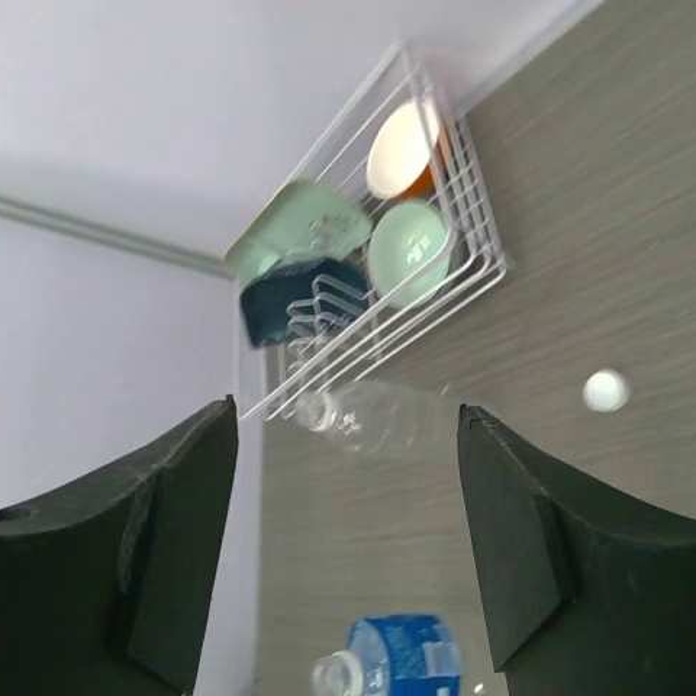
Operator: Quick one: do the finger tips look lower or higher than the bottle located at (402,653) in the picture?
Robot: higher
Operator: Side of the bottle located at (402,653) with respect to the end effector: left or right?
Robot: right
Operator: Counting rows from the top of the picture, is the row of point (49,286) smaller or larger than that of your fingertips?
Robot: smaller
